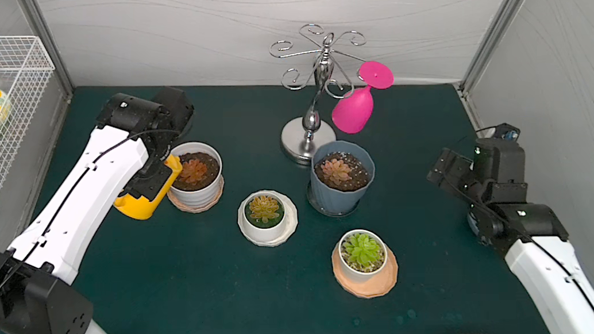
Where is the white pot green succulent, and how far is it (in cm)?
(362, 254), 80.5 cm
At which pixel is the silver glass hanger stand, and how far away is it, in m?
(308, 138), 1.094 m
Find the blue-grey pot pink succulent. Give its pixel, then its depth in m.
(342, 171), 0.931 m
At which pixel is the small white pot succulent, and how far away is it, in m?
(269, 218), 0.896 m
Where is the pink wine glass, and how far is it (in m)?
(353, 112), 0.965 m
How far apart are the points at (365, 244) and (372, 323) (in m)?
0.164
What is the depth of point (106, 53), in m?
1.172
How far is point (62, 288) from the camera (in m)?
0.419
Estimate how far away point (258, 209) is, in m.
0.894
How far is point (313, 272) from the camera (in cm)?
88.5
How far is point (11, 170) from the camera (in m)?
0.675
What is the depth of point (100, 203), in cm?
48.3
